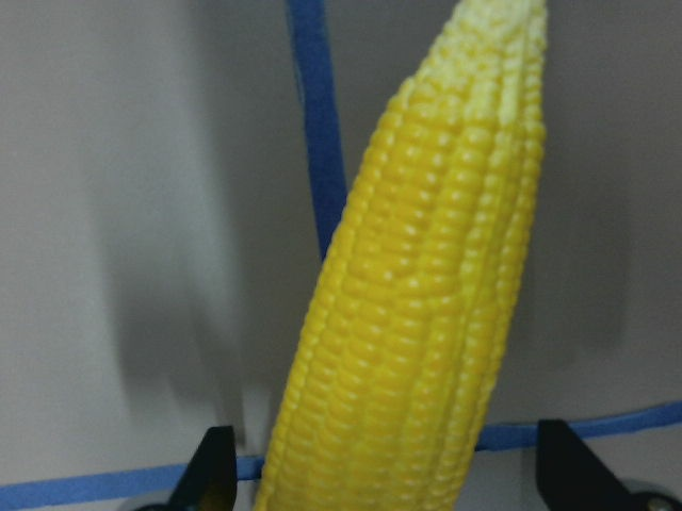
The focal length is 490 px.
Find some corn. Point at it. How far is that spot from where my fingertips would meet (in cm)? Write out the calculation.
Where the fingertips would meet: at (382, 434), depth ≈ 16.0 cm
Corn: at (403, 335), depth ≈ 10.8 cm
Ahead = object depth - fingertip depth = 10.8 - 16.0 = -5.2 cm
Right of the fingertips ≈ 0.1 cm
Down from the fingertips ≈ -4.0 cm
Total distance = √(ahead² + right² + down²) = √((-5.2)² + 0.1² + (-4.0)²) = 6.6 cm
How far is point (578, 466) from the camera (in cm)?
11.9
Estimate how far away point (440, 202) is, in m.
0.103
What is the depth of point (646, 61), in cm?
13.6
